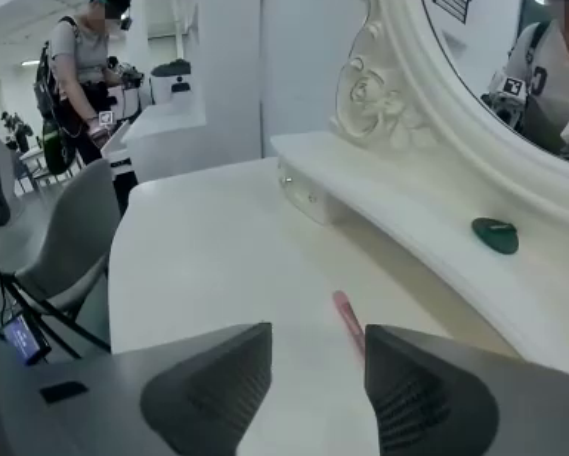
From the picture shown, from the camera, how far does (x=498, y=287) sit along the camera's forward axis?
0.427ft

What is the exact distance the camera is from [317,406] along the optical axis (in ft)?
0.517

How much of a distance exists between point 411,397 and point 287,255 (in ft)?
0.773

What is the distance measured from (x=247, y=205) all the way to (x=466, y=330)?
36.9 cm

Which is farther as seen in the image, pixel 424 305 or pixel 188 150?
pixel 188 150

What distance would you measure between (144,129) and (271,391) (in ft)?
3.651

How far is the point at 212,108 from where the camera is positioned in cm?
86.2

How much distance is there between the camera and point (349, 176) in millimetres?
275

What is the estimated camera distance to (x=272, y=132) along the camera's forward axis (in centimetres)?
89.8

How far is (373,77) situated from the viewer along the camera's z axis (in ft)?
0.890

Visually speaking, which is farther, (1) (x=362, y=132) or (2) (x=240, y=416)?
(1) (x=362, y=132)

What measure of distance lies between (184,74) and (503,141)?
2.327m

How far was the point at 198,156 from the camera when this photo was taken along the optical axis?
961mm

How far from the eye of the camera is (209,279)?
26.8cm

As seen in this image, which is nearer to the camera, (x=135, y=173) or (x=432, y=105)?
(x=432, y=105)

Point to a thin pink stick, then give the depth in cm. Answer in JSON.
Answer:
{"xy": [349, 322], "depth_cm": 21.6}

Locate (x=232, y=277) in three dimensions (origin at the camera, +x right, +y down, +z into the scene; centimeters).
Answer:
(-6.3, 6.0, 27.0)

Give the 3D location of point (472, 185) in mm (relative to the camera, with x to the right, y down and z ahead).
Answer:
(209, -46, 194)
